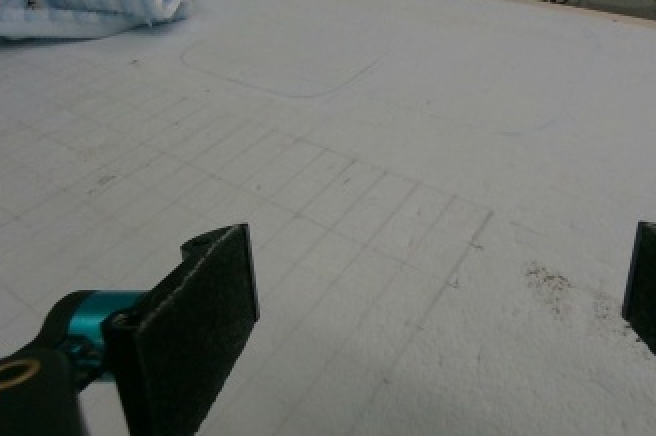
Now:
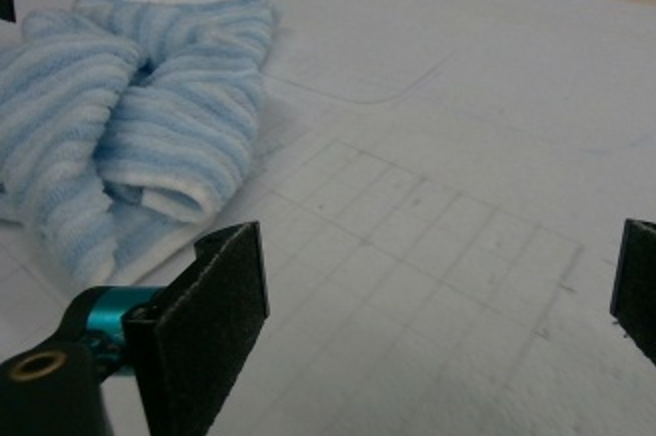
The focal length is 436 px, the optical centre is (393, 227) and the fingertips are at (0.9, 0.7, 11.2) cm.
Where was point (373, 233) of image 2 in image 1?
[305, 207]
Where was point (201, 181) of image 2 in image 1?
[139, 168]
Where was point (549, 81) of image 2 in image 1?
[471, 75]
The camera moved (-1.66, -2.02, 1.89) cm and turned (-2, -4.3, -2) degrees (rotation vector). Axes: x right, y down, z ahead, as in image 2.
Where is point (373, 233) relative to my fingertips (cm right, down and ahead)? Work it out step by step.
In image 1: (305, 207)
Lens distortion: small
Corrected for the turn = (305, 207) rotated by (2, 4.3, 2) degrees = (339, 190)
Shift in y = 190 - 233 = -43 px
Pixels from centre = 190 - 227 = -37 px
Depth = (focal length × move down - pixels from centre × move ahead) / shift = (436 × (-2.02) - (-37) × 1.89) / (-43) = (-880.72 - (-69.93)) / (-43) = -810.79 / (-43) = 18.9 cm
Right of the camera = (x - centre x) × depth / focal length = (373 - 393) × 18.9 / 436 = -0.9 cm
Down from the camera = (y - centre y) × depth / focal length = (233 - 227) × 18.9 / 436 = 0.3 cm
From the fingertips = (right, down, depth) - fingertips = (-0.9, 0.3, 18.9) - (0.9, 0.7, 11.2) = (-1.8, -0.4, 7.7) cm
Would closing now pinch that exact spot? no
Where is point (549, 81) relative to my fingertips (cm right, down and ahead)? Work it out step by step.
In image 1: (471, 75)
Lens distortion: small
Corrected for the turn = (471, 75) rotated by (2, 4.3, 2) degrees = (512, 58)
Shift in x = 512 - 549 = -37 px
Pixels from centre = 512 - 393 = 119 px
Depth = (focal length × move right - pixels from centre × move ahead) / shift = (436 × (-1.66) - 119 × 1.89) / (-37) = (-723.76 - 224.91) / (-37) = -948.67 / (-37) = 25.6 cm
Right of the camera = (x - centre x) × depth / focal length = (549 - 393) × 25.6 / 436 = 9.2 cm
Down from the camera = (y - centre y) × depth / focal length = (81 - 227) × 25.6 / 436 = -8.6 cm
From the fingertips = (right, down, depth) - fingertips = (9.2, -8.6, 25.6) - (0.9, 0.7, 11.2) = (8.3, -9.3, 14.4) cm
Would closing now pinch that exact spot? no
